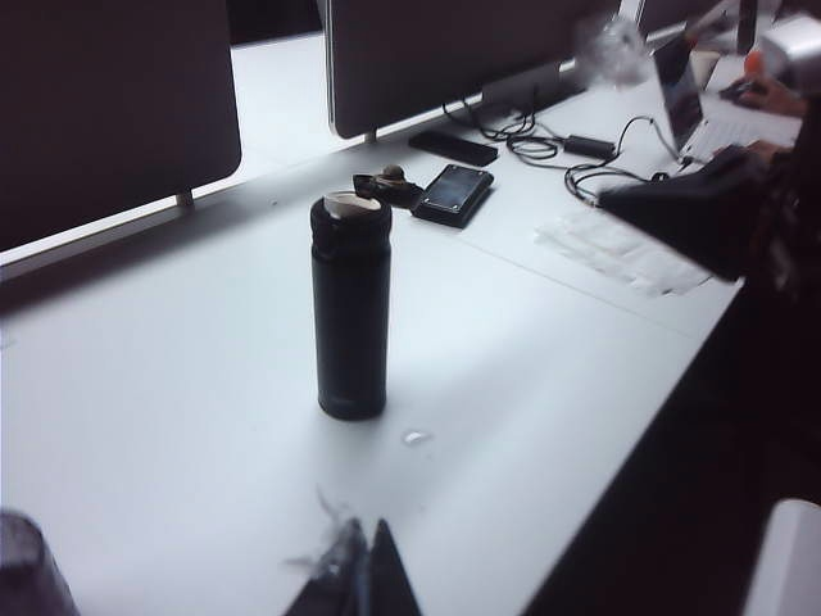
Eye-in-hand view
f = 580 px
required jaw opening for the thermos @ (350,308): 6.0 cm
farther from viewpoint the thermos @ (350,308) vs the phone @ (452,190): the phone
